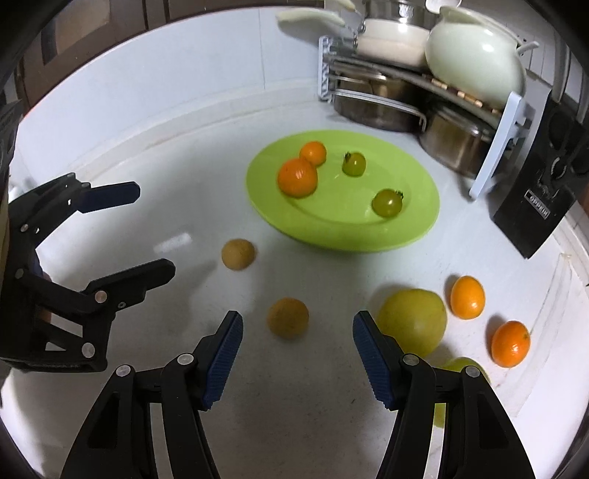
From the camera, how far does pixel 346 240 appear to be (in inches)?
7.29

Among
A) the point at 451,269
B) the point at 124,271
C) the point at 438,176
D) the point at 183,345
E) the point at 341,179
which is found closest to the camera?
the point at 124,271

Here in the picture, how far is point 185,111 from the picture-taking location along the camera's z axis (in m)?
0.343

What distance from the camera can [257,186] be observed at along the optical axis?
0.226 m

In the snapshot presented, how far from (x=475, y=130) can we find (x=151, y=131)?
554mm

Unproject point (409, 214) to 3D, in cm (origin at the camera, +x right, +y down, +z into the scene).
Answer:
(11.2, -3.8, 20.5)

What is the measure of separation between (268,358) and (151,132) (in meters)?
0.452

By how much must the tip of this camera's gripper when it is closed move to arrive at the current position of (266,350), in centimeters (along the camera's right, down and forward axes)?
(-2.3, 3.2, 2.0)

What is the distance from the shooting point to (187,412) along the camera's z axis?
0.155 ft

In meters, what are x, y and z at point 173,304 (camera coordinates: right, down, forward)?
(-0.105, 0.044, 0.169)

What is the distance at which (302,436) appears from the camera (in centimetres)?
11.3

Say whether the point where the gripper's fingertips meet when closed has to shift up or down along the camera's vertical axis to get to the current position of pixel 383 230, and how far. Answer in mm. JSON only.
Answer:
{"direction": "up", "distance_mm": 56}

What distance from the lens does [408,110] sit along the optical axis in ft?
0.901

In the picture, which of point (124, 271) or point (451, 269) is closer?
point (124, 271)

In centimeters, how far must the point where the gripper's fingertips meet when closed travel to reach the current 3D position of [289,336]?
2.5

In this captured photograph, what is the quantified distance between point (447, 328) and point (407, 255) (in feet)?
0.251

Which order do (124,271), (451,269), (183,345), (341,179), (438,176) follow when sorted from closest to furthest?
(124,271) → (183,345) → (451,269) → (341,179) → (438,176)

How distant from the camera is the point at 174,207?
0.239 metres

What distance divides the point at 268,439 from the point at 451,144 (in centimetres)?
40.8

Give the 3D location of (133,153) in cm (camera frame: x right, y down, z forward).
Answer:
(-33.4, -20.2, 34.0)

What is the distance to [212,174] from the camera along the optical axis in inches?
10.73

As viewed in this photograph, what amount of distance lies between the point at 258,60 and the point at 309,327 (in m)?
0.480

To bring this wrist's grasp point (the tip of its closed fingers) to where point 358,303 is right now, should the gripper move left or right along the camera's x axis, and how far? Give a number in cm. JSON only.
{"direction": "right", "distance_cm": 4.5}

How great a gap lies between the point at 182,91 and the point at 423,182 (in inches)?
17.54

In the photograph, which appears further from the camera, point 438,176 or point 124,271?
point 438,176

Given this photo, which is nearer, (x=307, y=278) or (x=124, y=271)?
(x=124, y=271)

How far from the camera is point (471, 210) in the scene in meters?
0.233
